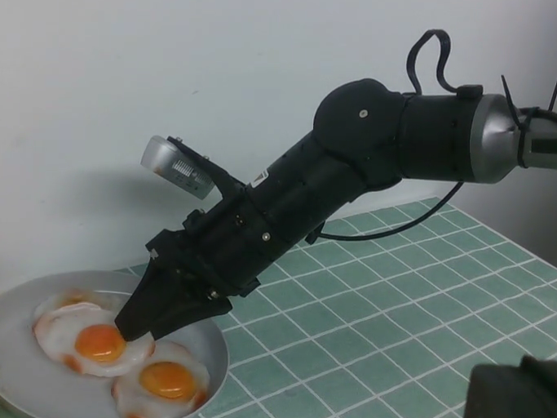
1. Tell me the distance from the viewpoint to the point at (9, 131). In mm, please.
528
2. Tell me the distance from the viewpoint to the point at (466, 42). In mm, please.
854
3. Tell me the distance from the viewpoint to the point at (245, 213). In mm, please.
489
